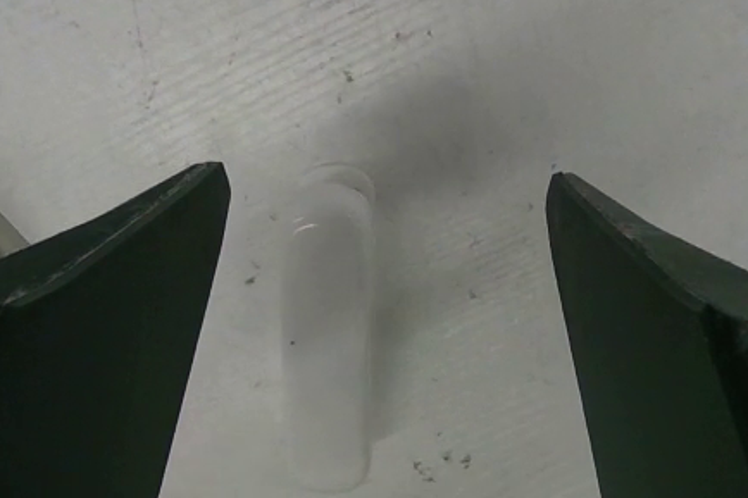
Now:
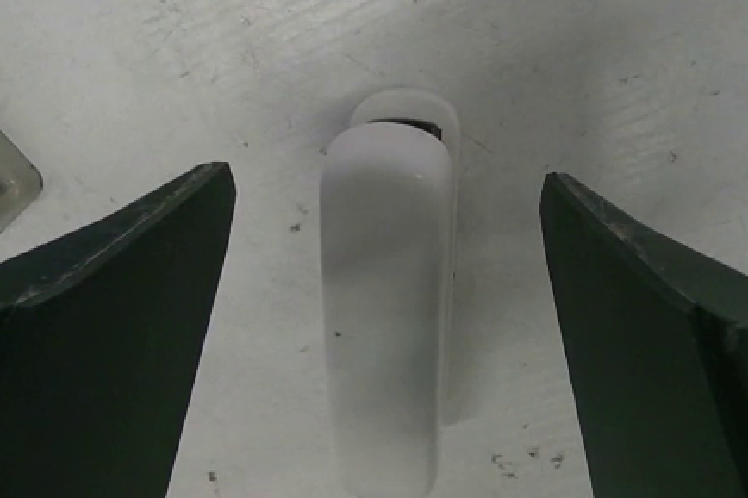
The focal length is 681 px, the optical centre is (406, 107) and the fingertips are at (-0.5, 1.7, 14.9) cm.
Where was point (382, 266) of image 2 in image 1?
[327, 286]
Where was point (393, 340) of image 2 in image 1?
[336, 347]
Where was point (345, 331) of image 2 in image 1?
[298, 340]
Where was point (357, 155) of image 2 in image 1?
[306, 204]
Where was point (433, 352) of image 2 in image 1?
[364, 363]
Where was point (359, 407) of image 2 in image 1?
[308, 405]
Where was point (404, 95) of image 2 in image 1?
[334, 170]
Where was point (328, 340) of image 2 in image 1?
[285, 354]
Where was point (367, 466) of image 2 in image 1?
[316, 459]
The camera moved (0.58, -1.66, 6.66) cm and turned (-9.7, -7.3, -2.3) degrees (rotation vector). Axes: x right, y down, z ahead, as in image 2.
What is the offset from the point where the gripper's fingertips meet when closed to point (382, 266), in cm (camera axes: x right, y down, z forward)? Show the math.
Match in image 1: (327, 286)
Lens distortion: small
Without the rotation = (327, 286) rotated by (9.7, 7.3, 2.3) degrees = (411, 165)
Disparity in y = 165 − 266 = -101 px
Pixels from centre = 165 − 107 = 58 px
Depth = (focal length × move down − pixels from centre × move ahead) ÷ disparity = (681 × (-1.66) − 58 × 6.66) ÷ (-101) = (-1130.46 − 386.28) ÷ (-101) = -1516.74 ÷ (-101) = 15.0 cm
Right of the camera = (x − centre x) × depth ÷ focal length = (382 − 406) × 15.0 ÷ 681 = -0.5 cm
Down from the camera = (y − centre y) × depth ÷ focal length = (266 − 107) × 15.0 ÷ 681 = 3.5 cm
Offset = (right, down, depth) − fingertips = (-0.5, 3.5, 15.0) − (-0.5, 1.7, 14.9) = (0.0, 1.8, 0.1) cm
Would closing now pinch that exact spot? maybe
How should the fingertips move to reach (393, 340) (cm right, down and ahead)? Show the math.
Match in image 1: (336, 347)
Lens distortion: small
Without the rotation = (336, 347) rotated by (9.7, 7.3, 2.3) degrees = (417, 221)
Disparity in y = 221 − 340 = -119 px
Pixels from centre = 221 − 107 = 114 px
Depth = (focal length × move down − pixels from centre × move ahead) ÷ disparity = (681 × (-1.66) − 114 × 6.66) ÷ (-119) = (-1130.46 − 759.24) ÷ (-119) = -1889.7 ÷ (-119) = 15.9 cm
Right of the camera = (x − centre x) × depth ÷ focal length = (393 − 406) × 15.9 ÷ 681 = -0.3 cm
Down from the camera = (y − centre y) × depth ÷ focal length = (340 − 107) × 15.9 ÷ 681 = 5.4 cm
Offset = (right, down, depth) − fingertips = (-0.3, 5.4, 15.9) − (-0.5, 1.7, 14.9) = (0.2, 3.7, 1.0) cm
Would closing now pinch that exact spot? no
